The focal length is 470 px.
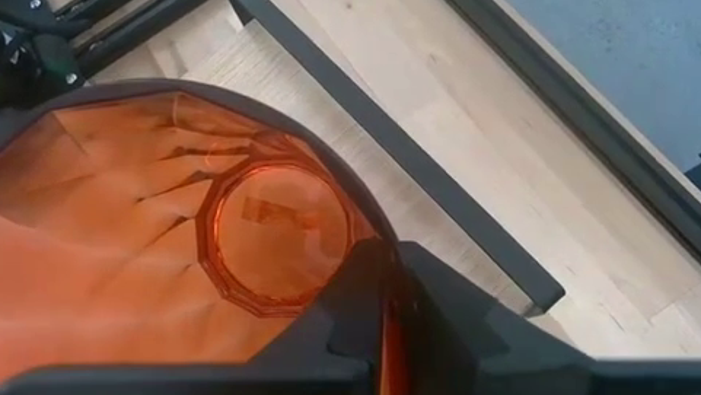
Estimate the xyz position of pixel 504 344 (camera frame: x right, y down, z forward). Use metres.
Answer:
(0.021, 0.020, 0.064)

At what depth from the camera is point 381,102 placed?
1.243ft

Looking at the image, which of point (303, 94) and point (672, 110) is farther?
point (672, 110)

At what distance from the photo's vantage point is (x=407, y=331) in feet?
0.31

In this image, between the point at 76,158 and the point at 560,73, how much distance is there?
32.8 cm

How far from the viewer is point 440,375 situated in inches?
3.00

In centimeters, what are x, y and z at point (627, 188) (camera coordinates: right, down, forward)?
(19.6, -0.6, 33.4)

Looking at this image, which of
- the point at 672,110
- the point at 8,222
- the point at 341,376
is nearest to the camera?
the point at 341,376

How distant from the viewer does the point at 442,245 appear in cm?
19.8

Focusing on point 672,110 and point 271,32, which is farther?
point 672,110

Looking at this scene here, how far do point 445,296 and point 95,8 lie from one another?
1.577 feet

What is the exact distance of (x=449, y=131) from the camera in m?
0.36

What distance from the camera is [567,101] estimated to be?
345 millimetres

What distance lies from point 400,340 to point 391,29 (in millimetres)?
348

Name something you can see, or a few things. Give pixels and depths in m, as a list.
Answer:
- tumbler (179,260): 0.129 m

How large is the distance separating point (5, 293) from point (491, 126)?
1.057 ft

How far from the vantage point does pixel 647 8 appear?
1209 millimetres

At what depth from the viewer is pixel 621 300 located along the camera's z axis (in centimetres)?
31.2
